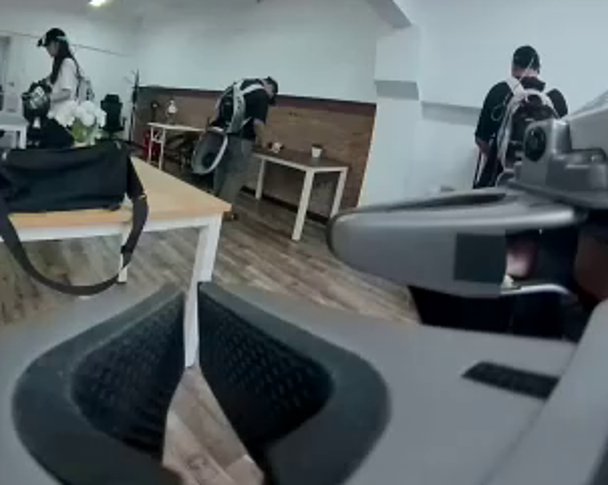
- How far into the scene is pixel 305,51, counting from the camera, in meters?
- 3.175 meters
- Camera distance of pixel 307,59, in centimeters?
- 319.8 centimeters
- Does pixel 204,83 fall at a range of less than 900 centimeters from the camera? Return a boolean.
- true
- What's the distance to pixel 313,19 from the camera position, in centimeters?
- 301.7 centimeters
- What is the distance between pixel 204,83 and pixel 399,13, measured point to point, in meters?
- 3.010 meters
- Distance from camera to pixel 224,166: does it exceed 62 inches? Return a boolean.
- true
